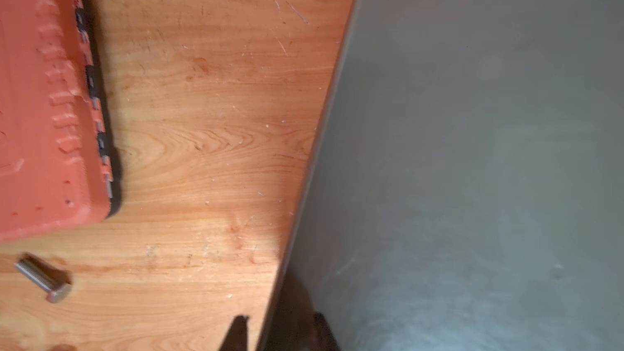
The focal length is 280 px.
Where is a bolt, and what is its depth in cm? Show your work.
Pixel: (56, 287)
Endpoints: (23, 257), (64, 298)
Span in the image = sqrt((64 - 23)^2 + (298 - 257)^2) = 58 px
Physical span ≈ 6.8 cm
Distance = focal length * physical span / span in the image = 280 * 6.8 / 58 = 32.8 cm
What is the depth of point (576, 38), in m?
0.09
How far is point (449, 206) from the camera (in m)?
0.09
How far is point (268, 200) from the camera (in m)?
0.30
